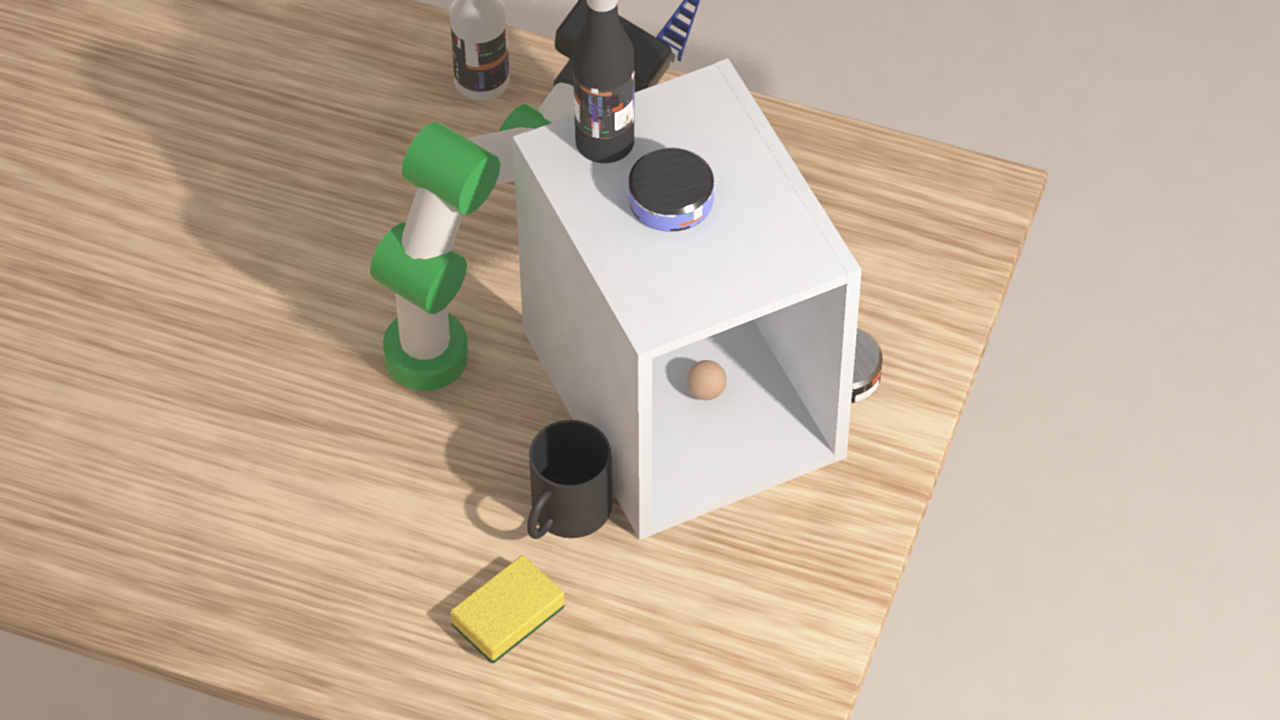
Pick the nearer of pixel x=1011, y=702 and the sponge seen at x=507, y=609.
sponge seen at x=507, y=609

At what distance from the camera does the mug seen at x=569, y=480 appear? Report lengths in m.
3.74

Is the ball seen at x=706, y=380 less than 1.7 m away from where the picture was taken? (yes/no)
No

